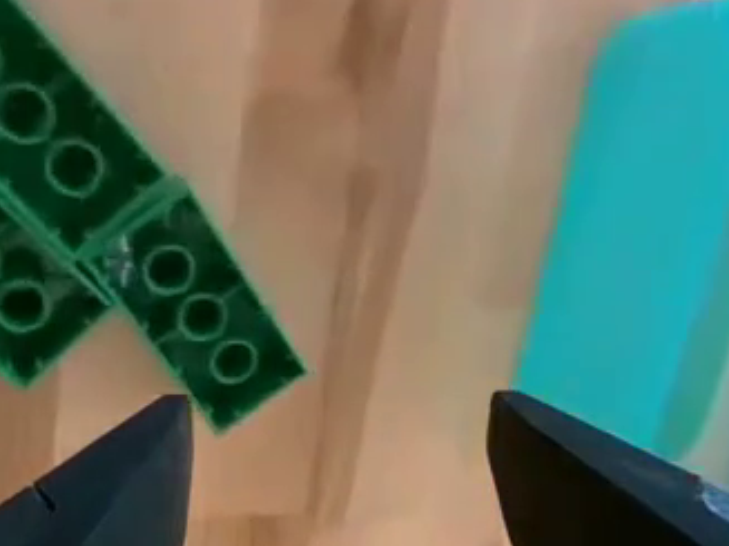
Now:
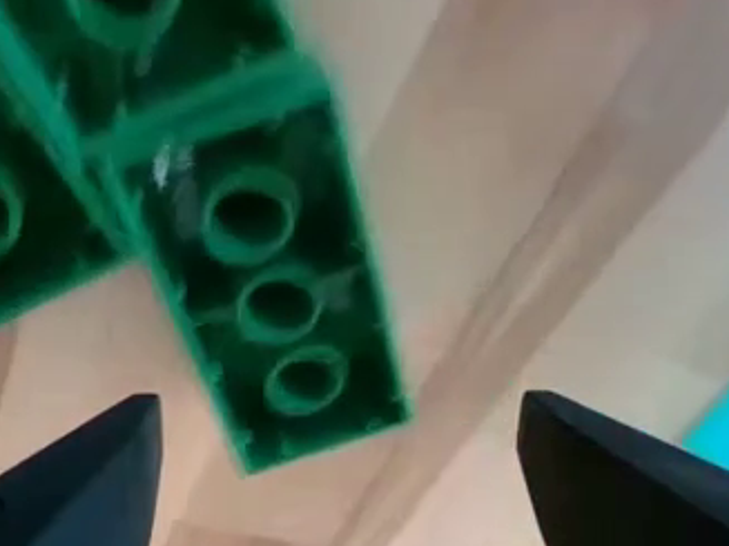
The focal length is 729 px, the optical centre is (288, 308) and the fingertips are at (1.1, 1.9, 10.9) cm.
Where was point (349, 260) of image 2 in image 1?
[235, 271]
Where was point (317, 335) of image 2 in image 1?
[230, 328]
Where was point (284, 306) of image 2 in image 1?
[205, 315]
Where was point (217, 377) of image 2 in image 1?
[179, 373]
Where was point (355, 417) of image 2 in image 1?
[272, 379]
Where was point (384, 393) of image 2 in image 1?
[283, 355]
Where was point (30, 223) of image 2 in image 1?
[54, 304]
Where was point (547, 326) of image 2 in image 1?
[386, 300]
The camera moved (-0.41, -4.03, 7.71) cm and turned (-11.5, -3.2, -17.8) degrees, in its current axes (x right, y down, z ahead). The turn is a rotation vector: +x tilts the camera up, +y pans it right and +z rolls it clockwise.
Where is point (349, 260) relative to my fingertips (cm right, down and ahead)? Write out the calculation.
In image 1: (235, 271)
Lens distortion: small
Corrected for the turn = (235, 271) rotated by (11.5, 3.2, 17.8) degrees = (312, 115)
Parallax in y = 115 − 260 = -145 px
Pixels from centre = 115 − 308 = -193 px
Depth = (focal length × move down − pixels from centre × move ahead) ÷ parallax = (729 × (-4.03) − (-193) × 7.71) ÷ (-145) = (-2937.87 − (-1488.03)) ÷ (-145) = -1449.84 ÷ (-145) = 10.0 cm
Right of the camera = (x − centre x) × depth ÷ focal length = (349 − 288) × 10.0 ÷ 729 = 0.8 cm
Down from the camera = (y − centre y) × depth ÷ focal length = (260 − 308) × 10.0 ÷ 729 = -0.7 cm
Offset = (right, down, depth) − fingertips = (0.8, -0.7, 10.0) − (1.1, 1.9, 10.9) = (-0.3, -2.6, -0.9) cm
Between the fingers? no
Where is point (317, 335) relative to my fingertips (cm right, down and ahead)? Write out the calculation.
In image 1: (230, 328)
Lens distortion: small
Corrected for the turn = (230, 328) rotated by (11.5, 3.2, 17.8) degrees = (289, 170)
Parallax in y = 170 − 335 = -165 px
Pixels from centre = 170 − 308 = -138 px
Depth = (focal length × move down − pixels from centre × move ahead) ÷ parallax = (729 × (-4.03) − (-138) × 7.71) ÷ (-165) = (-2937.87 − (-1063.98)) ÷ (-165) = -1873.89 ÷ (-165) = 11.4 cm
Right of the camera = (x − centre x) × depth ÷ focal length = (317 − 288) × 11.4 ÷ 729 = 0.5 cm
Down from the camera = (y − centre y) × depth ÷ focal length = (335 − 308) × 11.4 ÷ 729 = 0.4 cm
Offset = (right, down, depth) − fingertips = (0.5, 0.4, 11.4) − (1.1, 1.9, 10.9) = (-0.6, -1.5, 0.5) cm
Between the fingers? maybe
